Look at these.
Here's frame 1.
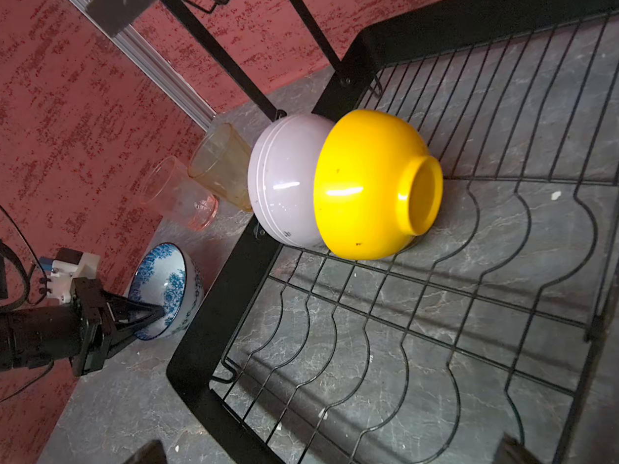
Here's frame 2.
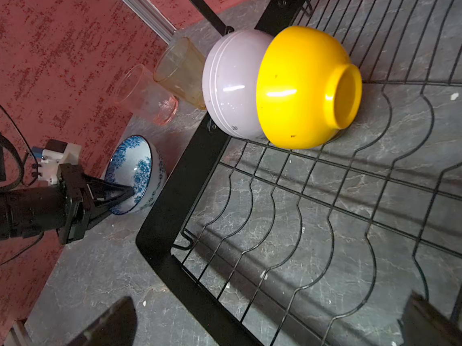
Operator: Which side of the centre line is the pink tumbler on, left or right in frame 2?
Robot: left
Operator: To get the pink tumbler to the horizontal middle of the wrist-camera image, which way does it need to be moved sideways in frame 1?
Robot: right
